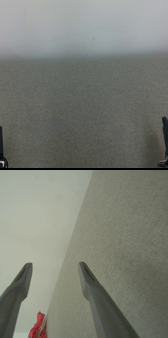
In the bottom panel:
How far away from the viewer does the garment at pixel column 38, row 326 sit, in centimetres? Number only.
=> 58.3
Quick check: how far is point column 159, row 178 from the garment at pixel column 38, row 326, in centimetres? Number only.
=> 74.8
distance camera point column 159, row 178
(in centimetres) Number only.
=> 15.3
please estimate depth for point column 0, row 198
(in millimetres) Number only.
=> 451
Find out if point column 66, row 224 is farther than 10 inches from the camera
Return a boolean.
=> true
